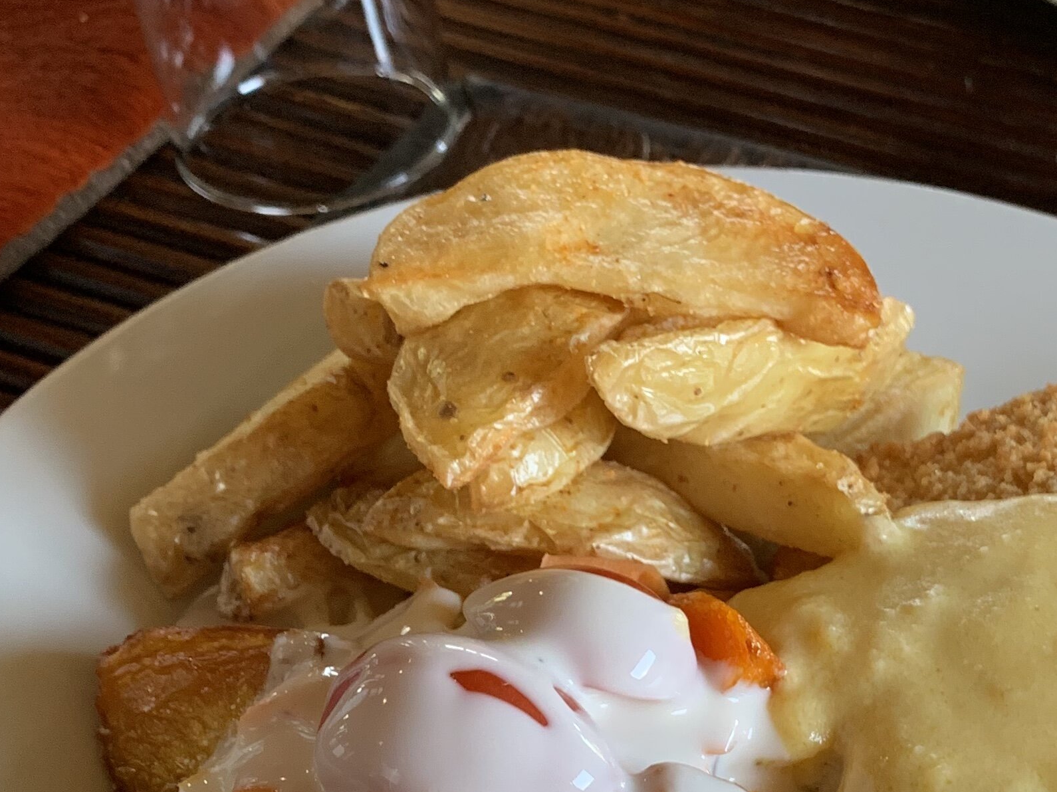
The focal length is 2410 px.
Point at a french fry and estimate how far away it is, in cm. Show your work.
Location: (622, 246)
Endpoints: (386, 230), (869, 268)
Size in the image = √((869 - 386)² + (268 - 230)²) = 484 px
True size ≈ 7.5 cm
Depth = focal length × true size / size in the image = 2410 × 7.5 / 484 = 37.3 cm
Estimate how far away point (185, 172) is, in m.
0.491
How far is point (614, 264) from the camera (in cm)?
36.8
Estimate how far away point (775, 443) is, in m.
0.373
